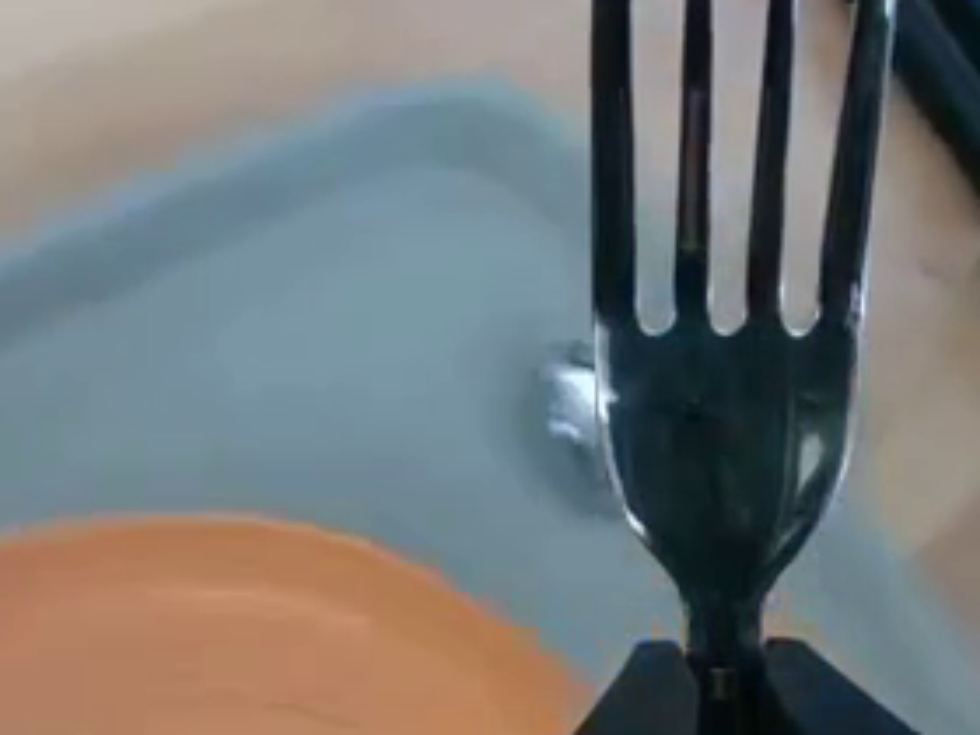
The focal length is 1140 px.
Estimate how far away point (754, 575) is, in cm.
10.4
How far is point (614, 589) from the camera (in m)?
0.351
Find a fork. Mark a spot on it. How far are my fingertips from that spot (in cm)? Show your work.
Where the fingertips would meet: at (709, 700), depth ≈ 11.0 cm
Fork: at (722, 400), depth ≈ 10.3 cm
Forward = object depth − fingertip depth = 10.3 − 11.0 = -0.7 cm
Right of the fingertips ≈ 0.1 cm
Down from the fingertips ≈ -2.8 cm
Total distance = √(forward² + right² + down²) = √((-0.7)² + 0.1² + (-2.8)²) = 2.9 cm
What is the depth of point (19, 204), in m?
0.304
